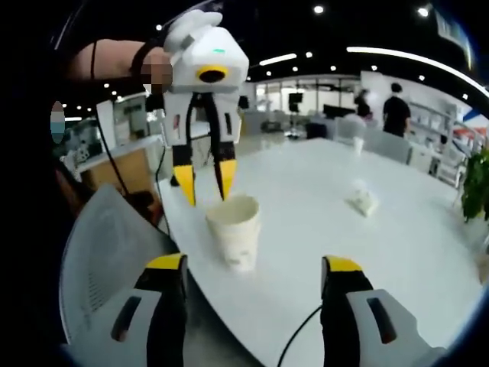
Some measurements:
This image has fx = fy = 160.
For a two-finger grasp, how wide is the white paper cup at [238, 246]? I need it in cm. 6.0
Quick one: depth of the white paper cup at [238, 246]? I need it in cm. 20.1
